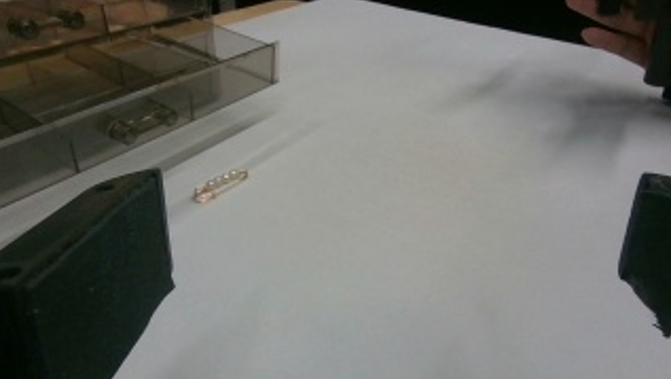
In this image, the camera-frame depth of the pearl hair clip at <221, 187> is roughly 28.1cm.
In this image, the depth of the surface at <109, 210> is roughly 7.2cm.
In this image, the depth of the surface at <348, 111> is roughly 37.2cm.
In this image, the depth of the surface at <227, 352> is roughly 19.0cm.
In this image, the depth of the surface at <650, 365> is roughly 18.8cm.
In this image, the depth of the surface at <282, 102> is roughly 38.0cm.
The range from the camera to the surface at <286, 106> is 37.5cm.
